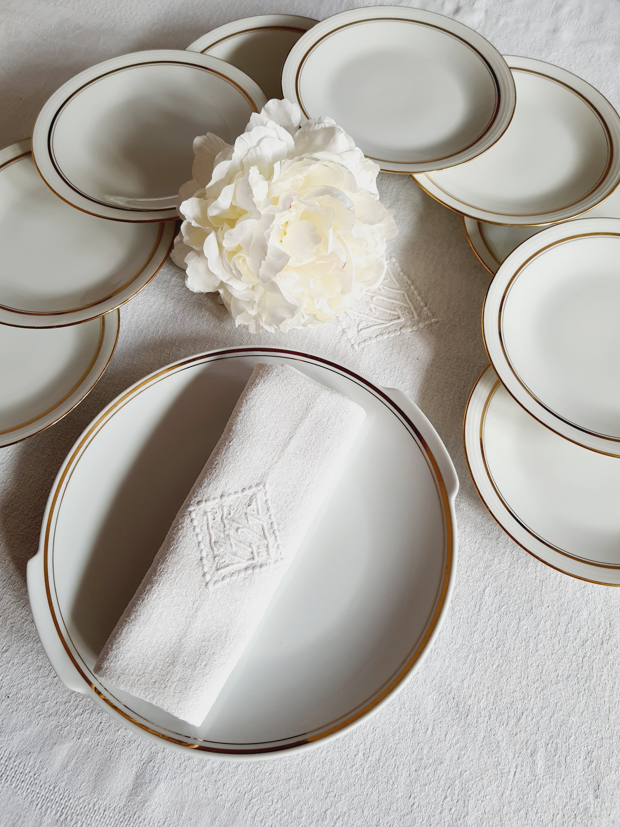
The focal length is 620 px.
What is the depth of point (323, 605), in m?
0.400
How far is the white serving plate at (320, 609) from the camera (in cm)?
41.3
